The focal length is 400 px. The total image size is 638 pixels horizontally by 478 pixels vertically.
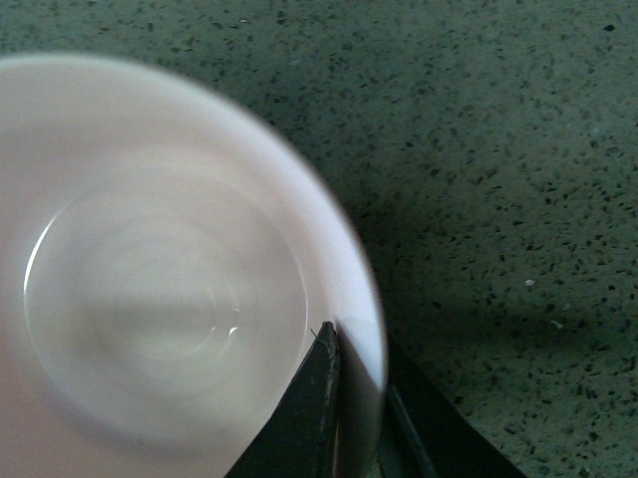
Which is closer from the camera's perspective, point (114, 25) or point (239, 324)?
point (239, 324)

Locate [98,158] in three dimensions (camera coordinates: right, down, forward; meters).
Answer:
(-0.064, -0.025, 0.113)

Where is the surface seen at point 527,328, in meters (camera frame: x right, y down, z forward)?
(0.060, 0.024, 0.114)

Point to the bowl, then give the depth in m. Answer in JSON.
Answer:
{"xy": [160, 289], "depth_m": 0.121}

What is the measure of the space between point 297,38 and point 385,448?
12.9cm

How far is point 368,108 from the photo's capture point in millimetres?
129

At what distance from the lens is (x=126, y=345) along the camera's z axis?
123 mm

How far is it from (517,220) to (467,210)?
0.59 inches

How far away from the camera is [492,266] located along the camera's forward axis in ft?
0.386

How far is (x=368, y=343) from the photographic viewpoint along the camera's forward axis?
8.4 cm

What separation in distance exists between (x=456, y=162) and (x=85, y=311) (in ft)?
0.410

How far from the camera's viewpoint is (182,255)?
0.395 ft

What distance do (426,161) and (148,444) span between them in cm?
12.1

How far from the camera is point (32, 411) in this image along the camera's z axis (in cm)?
12.0

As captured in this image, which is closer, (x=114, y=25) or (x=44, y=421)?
(x=44, y=421)

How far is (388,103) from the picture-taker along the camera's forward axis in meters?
0.129

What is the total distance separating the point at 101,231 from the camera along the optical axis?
0.122m
